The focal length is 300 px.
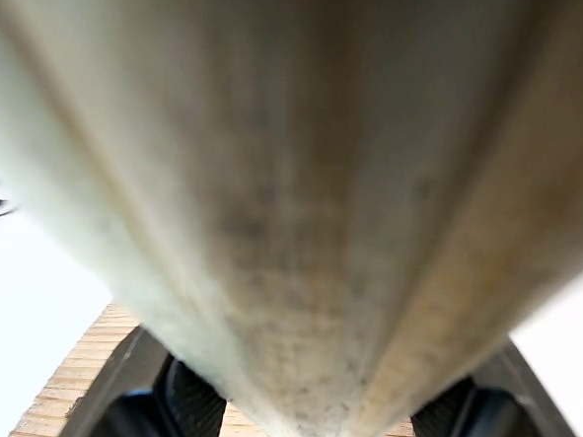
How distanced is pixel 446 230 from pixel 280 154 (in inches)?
1.07

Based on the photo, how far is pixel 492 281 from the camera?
45 millimetres

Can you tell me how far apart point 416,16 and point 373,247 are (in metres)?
0.030

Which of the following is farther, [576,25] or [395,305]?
[395,305]

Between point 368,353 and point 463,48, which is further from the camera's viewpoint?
point 368,353

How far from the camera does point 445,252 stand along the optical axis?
46mm

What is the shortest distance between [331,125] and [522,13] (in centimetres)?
2.1

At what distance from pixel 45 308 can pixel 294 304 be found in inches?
12.46

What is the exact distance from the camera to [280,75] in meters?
0.033

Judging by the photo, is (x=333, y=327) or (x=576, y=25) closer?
(x=576, y=25)

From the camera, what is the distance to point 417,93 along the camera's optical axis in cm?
3.4

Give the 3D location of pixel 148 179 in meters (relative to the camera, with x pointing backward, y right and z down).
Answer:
(-0.042, -0.019, -0.005)

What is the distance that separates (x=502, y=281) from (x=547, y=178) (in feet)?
0.058

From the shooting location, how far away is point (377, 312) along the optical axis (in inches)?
2.02

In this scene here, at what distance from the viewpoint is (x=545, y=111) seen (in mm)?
33

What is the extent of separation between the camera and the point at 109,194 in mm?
45

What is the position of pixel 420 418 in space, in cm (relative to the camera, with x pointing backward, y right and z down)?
(-6.4, 2.9, 4.5)

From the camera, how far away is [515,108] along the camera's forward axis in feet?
0.118

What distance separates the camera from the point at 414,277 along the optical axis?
0.048m

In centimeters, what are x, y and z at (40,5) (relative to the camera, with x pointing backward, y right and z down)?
(-3.1, -2.4, -2.1)
